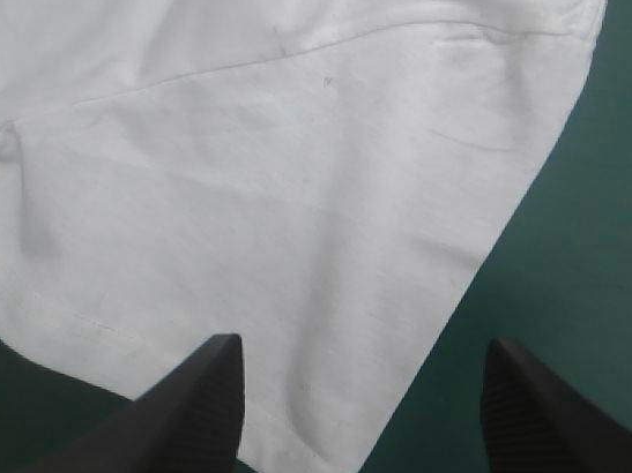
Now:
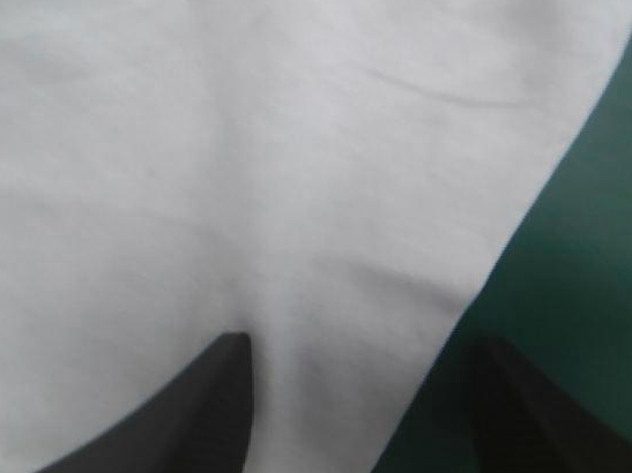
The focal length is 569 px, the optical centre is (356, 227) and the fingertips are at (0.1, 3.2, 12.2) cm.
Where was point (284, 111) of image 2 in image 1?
[384, 150]
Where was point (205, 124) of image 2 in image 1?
[339, 155]
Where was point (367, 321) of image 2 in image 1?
[422, 273]
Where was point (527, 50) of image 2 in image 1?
[515, 123]
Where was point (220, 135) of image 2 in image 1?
[347, 162]
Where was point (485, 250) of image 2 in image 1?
[491, 232]
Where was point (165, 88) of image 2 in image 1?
[319, 135]
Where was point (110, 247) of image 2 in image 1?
[275, 224]
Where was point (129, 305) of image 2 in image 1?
[282, 260]
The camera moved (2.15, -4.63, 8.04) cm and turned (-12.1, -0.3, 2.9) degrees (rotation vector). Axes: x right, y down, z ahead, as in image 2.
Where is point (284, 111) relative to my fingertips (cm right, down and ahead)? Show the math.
Same point in image 1: (384, 150)
Lens distortion: small
Without the rotation = (384, 150) rotated by (12.1, 0.3, -2.9) degrees = (381, 21)
Parallax in x = 381 - 284 = 97 px
Pixels from centre = 381 - 356 = 25 px
Depth = (focal length * move right - pixels from centre * move ahead) / parallax = (569 * 2.15 - 25 * 8.04) / 97 = (1223.35 - 201) / 97 = 1022.35 / 97 = 10.5 cm
Right of the camera = (x - centre x) * depth / focal length = (284 - 356) * 10.5 / 569 = -1.3 cm
Down from the camera = (y - centre y) * depth / focal length = (111 - 227) * 10.5 / 569 = -2.1 cm
From the fingertips = (right, down, depth) - fingertips = (-1.3, -2.1, 10.5) - (0.1, 3.2, 12.2) = (-1.4, -5.3, -1.7) cm
Between the fingers? no
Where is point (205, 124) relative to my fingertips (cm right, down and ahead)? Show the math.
Same point in image 1: (339, 155)
Lens distortion: small
Without the rotation = (339, 155) rotated by (12.1, 0.3, -2.9) degrees = (334, 29)
Parallax in x = 334 - 205 = 129 px
Pixels from centre = 334 - 356 = -22 px
Depth = (focal length * move right - pixels from centre * move ahead) / parallax = (569 * 2.15 - (-22) * 8.04) / 129 = (1223.35 - (-176.88)) / 129 = 1400.23 / 129 = 10.9 cm
Right of the camera = (x - centre x) * depth / focal length = (205 - 356) * 10.9 / 569 = -2.9 cm
Down from the camera = (y - centre y) * depth / focal length = (124 - 227) * 10.9 / 569 = -2.0 cm
From the fingertips = (right, down, depth) - fingertips = (-2.9, -2.0, 10.9) - (0.1, 3.2, 12.2) = (-3.0, -5.2, -1.3) cm
Between the fingers? no
